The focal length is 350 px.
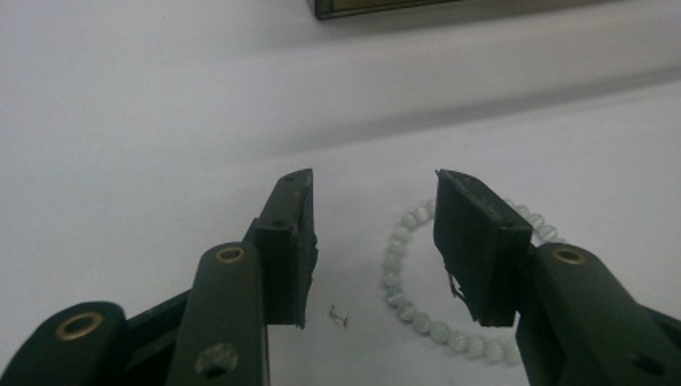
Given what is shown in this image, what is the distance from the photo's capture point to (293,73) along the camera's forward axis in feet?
0.569

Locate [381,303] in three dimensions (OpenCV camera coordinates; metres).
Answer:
(0.014, 0.037, 0.117)

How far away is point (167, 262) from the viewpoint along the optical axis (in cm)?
12.2

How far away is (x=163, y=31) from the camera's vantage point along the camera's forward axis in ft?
0.616

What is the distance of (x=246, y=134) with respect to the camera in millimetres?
153

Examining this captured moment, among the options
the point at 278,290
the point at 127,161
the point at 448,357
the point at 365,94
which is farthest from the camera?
the point at 365,94

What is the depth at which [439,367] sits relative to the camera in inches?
4.24

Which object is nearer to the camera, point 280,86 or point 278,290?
point 278,290

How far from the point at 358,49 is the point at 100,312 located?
0.168 meters

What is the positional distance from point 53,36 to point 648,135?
300mm

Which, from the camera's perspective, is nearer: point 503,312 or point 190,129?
point 503,312

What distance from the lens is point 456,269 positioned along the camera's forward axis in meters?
0.090

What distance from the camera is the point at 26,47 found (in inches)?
7.01

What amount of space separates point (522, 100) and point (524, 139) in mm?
25

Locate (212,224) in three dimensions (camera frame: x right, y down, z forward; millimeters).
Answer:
(-48, 12, 130)

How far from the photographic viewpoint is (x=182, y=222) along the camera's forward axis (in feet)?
0.427

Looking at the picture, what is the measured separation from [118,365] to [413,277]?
0.091 meters
